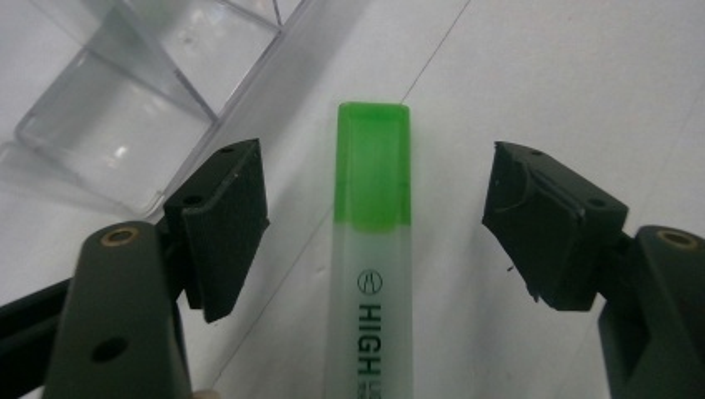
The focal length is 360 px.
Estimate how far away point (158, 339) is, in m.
0.052
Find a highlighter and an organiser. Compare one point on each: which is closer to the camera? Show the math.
Highlighter: pixel (371, 241), depth ≈ 10.6 cm
Organiser: pixel (132, 117), depth ≈ 12.6 cm
Depths: 10.6 < 12.6
Closer to the camera: highlighter
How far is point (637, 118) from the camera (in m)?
0.131
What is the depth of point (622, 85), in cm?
13.4
